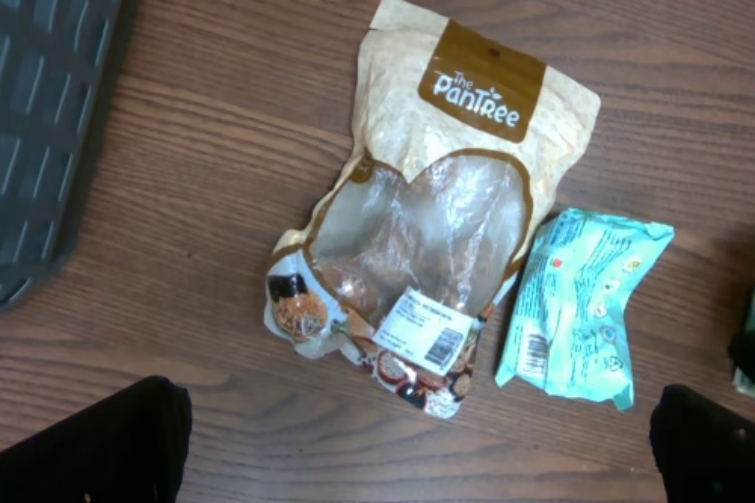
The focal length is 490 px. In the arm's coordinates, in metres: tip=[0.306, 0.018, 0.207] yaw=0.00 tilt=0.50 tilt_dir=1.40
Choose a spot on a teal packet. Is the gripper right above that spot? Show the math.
Teal packet: pixel (594, 254)
Where the gripper would land: (384, 304)
Offset right in the image ≈ 0.122 m
Offset up in the image ≈ 0.030 m
Image right, in the arm's axes = (cos(yaw), sin(yaw)) = (cos(0.00), sin(0.00)) = (1.000, 0.000)
Image up, in the arm's axes = (-sin(yaw), cos(yaw)) = (0.000, 1.000)
Move = offset right × image right + offset up × image up = 0.122 × (1.000, 0.000) + 0.030 × (0.000, 1.000) = (0.122, 0.030) m
New position = tip + move = (0.306, 0.018) + (0.122, 0.030) = (0.428, 0.048) m
Length of the move = √(0.122² + 0.030²) = 0.126 m
Lined up (within 0.02 m)? 0.126 ≥ 0.02, so no
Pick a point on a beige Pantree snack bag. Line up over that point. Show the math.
Beige Pantree snack bag: pixel (390, 277)
Where the gripper would land: (384, 304)
Offset right in the image ≈ 0.004 m
Offset up in the image ≈ 0.016 m
Image right, in the arm's axes = (cos(yaw), sin(yaw)) = (cos(0.00), sin(0.00)) = (1.000, 0.000)
Image up, in the arm's axes = (-sin(yaw), cos(yaw)) = (0.000, 1.000)
Move = offset right × image right + offset up × image up = 0.004 × (1.000, 0.000) + 0.016 × (0.000, 1.000) = (0.004, 0.016) m
New position = tip + move = (0.306, 0.018) + (0.004, 0.016) = (0.310, 0.034) m
Length of the move = √(0.004² + 0.016²) = 0.016 m
Already lined up (within 0.02 m)? 0.016 < 0.02, so yes
